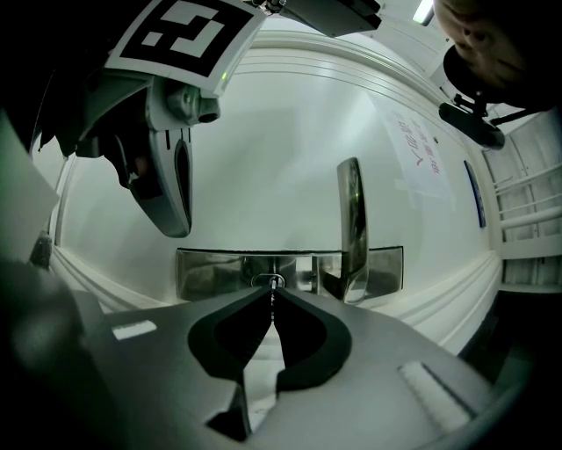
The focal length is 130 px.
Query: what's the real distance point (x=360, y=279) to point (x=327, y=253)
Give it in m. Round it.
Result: 0.07 m.
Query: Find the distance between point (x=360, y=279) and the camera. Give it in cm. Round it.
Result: 10 cm.
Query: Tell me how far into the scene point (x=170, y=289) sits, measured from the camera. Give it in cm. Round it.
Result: 15 cm.
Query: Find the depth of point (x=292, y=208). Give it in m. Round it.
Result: 0.18 m.
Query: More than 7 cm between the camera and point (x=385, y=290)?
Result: Yes.
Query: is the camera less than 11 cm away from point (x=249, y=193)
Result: No.
